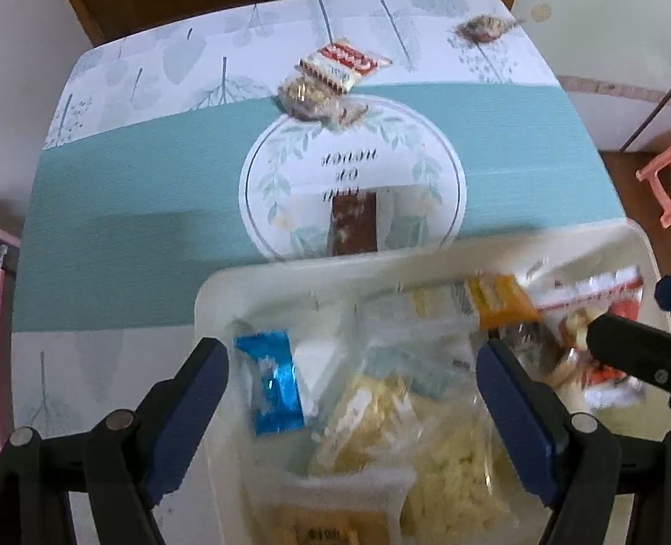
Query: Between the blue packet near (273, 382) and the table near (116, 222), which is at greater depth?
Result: The table is further.
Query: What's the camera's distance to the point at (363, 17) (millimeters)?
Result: Close to 401 millimeters.
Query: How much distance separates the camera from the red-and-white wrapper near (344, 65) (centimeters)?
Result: Maybe 34.2 centimeters.
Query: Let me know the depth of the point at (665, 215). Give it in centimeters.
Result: 97.9 centimeters.
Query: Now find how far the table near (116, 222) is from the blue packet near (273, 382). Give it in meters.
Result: 0.221 meters
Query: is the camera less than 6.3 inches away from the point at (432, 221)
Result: No.
